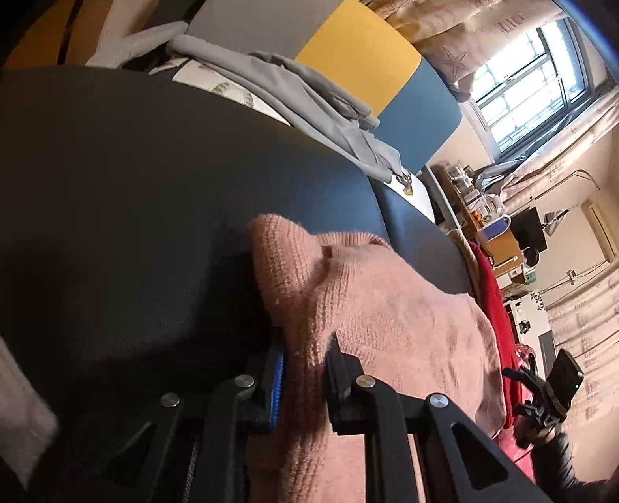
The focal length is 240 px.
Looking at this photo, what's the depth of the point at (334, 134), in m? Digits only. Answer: 0.608
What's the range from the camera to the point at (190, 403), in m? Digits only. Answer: 0.064
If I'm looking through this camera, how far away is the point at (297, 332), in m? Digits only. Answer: 0.109
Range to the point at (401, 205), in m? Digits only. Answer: 0.451
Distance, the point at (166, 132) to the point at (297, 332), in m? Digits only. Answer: 0.218
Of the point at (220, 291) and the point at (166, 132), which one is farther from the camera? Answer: point at (166, 132)
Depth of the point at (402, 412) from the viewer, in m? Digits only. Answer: 0.059
